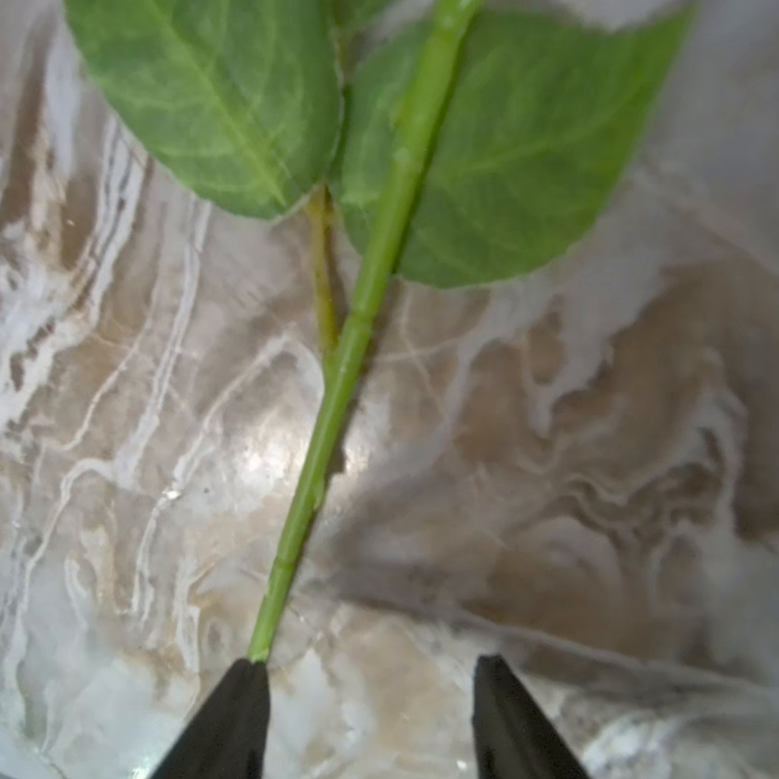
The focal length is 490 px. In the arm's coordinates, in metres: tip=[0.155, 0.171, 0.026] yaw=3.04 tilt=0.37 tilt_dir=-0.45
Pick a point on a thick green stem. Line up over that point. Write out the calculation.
Thick green stem: pixel (392, 209)
Spot straight below the gripper: (394, 630)
Error right in the image ≈ 0.000 m
Error up in the image ≈ 0.080 m
Image right, in the arm's axes = (cos(yaw), sin(yaw)) = (cos(3.04), sin(3.04)) = (-0.995, 0.101)
Image up, in the arm's axes = (-sin(yaw), cos(yaw)) = (-0.101, -0.995)
Move = error right · image right + error up · image up = 0.000 · (-0.995, 0.101) + 0.080 · (-0.101, -0.995) = (-0.008, -0.080) m
Target = tip + move = (0.155, 0.171) + (-0.008, -0.080) = (0.147, 0.091) m
Distance to move = √((-0.008)² + (-0.080)²) = 0.080 m
Already lined up (within 0.02 m)? 0.080 ≥ 0.02, so no
